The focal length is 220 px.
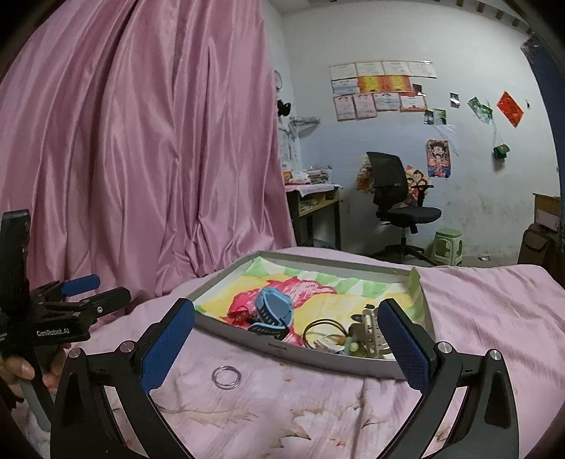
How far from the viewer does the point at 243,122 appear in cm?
105.6

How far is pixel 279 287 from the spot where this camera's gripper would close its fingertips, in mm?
265

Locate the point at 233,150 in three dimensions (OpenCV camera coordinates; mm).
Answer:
(-258, -439, 1010)

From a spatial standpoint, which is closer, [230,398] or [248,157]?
[230,398]

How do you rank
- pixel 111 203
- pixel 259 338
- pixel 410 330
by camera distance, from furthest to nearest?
pixel 111 203 > pixel 259 338 > pixel 410 330

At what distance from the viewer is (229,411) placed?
0.484ft

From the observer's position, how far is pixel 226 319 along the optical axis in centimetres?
28.8

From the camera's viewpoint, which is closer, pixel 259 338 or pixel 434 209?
pixel 259 338

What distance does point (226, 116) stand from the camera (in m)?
0.942

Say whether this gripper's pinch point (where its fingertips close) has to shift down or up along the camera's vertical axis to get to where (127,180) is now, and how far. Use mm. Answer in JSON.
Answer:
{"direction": "up", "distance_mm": 175}

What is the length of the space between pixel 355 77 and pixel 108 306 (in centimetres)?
239.9

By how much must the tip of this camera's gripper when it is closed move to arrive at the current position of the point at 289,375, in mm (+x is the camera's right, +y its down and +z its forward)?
(4, 113, 73)

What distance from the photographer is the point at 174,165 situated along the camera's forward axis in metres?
0.601

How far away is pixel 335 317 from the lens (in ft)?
0.983

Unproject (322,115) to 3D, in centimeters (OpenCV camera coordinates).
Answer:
(38.1, -122.6, 190.2)

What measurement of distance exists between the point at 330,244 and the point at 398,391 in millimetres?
2029

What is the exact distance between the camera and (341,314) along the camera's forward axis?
307mm

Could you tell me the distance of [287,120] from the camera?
1.824 metres

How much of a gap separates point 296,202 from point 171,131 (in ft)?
2.178

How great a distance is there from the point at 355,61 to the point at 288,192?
1.810 m

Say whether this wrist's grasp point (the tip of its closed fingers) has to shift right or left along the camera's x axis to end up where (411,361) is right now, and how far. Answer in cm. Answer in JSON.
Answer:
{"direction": "right", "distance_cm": 4.9}

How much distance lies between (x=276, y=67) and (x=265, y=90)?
1005 mm

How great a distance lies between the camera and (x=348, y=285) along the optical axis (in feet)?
1.270

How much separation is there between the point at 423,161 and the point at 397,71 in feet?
3.172

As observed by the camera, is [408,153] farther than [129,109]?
Yes

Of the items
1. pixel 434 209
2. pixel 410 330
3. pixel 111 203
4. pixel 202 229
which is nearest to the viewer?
pixel 410 330

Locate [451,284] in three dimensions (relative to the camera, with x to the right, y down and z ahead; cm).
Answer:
(34.9, 9.7, 34.5)
